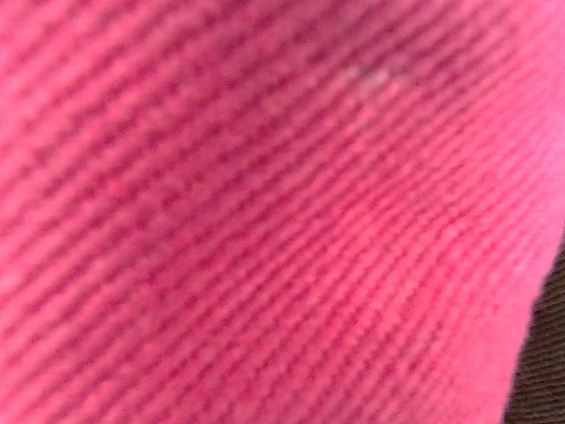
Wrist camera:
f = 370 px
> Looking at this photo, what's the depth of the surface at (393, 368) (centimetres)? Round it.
It's 4 cm away.
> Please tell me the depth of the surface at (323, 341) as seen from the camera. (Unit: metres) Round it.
Depth: 0.04 m.
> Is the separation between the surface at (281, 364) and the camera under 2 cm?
Nope.
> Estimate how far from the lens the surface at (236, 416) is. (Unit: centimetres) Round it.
It's 4 cm away.
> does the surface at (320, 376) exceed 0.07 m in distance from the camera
Nope.
